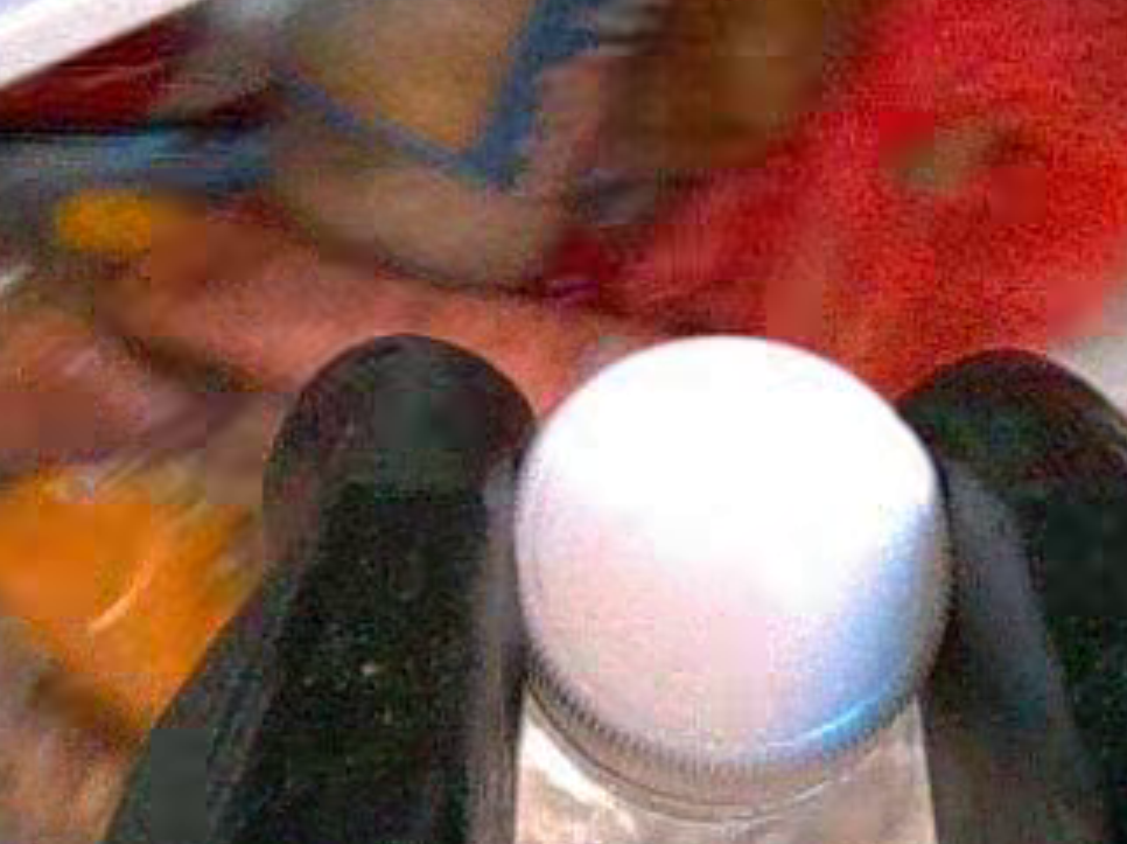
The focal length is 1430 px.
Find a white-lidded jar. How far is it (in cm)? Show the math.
Location: (726, 530)
Edge pixels: (532, 658), (924, 662)
Apparent span = √((924 - 532)² + (662 - 658)²) = 392 px
Actual span ≈ 2.2 cm
Distance from the camera = focal length × actual span / apparent span = 1430 × 2.2 / 392 = 8.0 cm
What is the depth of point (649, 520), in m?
0.085
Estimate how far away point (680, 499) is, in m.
0.086
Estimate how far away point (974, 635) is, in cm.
8.0
